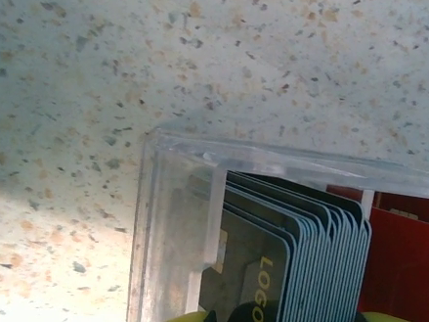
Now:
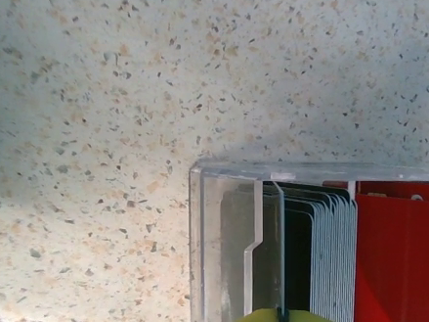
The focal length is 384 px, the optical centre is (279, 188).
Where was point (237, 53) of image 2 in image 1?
[337, 18]
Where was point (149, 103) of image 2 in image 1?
[223, 81]
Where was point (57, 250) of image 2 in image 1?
[105, 264]
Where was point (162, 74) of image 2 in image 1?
[242, 44]
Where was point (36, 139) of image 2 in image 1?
[82, 125]
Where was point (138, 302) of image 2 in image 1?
out of view
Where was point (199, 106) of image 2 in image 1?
[286, 87]
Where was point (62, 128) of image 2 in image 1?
[114, 111]
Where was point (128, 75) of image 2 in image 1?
[199, 44]
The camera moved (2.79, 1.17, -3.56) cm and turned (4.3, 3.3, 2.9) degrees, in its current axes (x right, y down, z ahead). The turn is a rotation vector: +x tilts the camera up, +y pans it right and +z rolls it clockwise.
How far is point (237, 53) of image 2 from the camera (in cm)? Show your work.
In image 1: (337, 18)
Lens distortion: small
Corrected for the turn = (337, 18) rotated by (-4.3, -3.3, -2.9) degrees = (306, 50)
Shift in x = 306 - 237 = 69 px
Pixels from centre = 306 - 279 = 27 px
Depth = (focal length * move right - pixels from centre * move ahead) / shift = (384 * 2.79 - 27 * (-3.56)) / 69 = (1071.36 - (-96.12)) / 69 = 1167.48 / 69 = 16.9 cm
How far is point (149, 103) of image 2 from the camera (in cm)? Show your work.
In image 1: (223, 81)
Lens distortion: small
Corrected for the turn = (223, 81) rotated by (-4.3, -3.3, -2.9) degrees = (197, 114)
Shift in x = 197 - 149 = 48 px
Pixels from centre = 197 - 279 = -82 px
Depth = (focal length * move right - pixels from centre * move ahead) / shift = (384 * 2.79 - (-82) * (-3.56)) / 48 = (1071.36 - 291.92) / 48 = 779.44 / 48 = 16.2 cm
